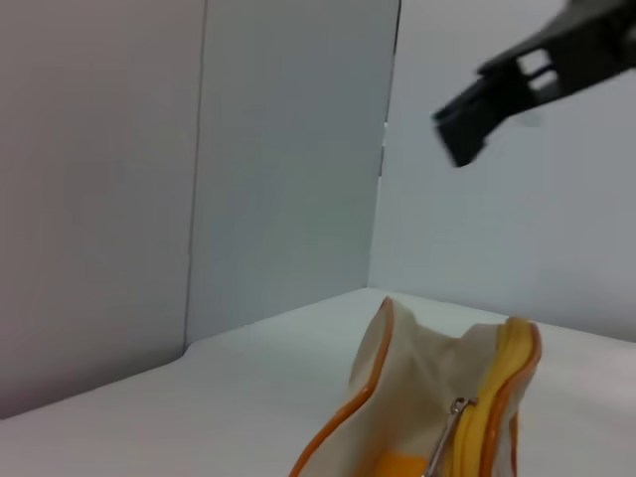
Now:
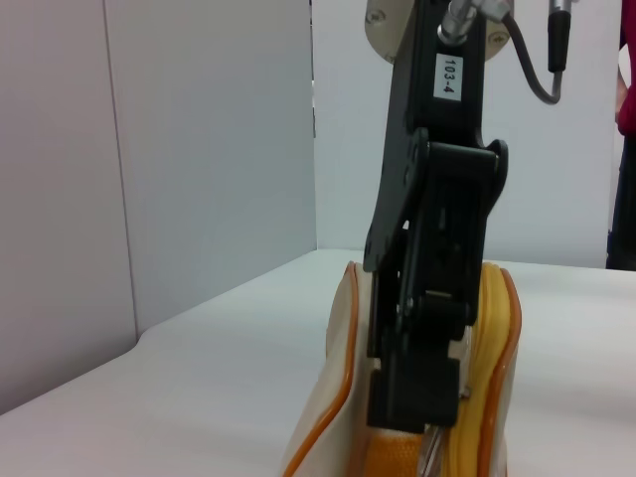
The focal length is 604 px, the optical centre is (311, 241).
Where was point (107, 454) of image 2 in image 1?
[145, 461]
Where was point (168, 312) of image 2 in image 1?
[215, 328]
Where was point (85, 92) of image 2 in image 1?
[173, 107]
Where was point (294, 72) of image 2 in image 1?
[368, 111]
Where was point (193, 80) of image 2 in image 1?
[272, 108]
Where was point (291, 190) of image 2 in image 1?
[349, 225]
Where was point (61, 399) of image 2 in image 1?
[105, 399]
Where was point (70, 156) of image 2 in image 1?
[149, 165]
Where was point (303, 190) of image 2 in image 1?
[361, 227]
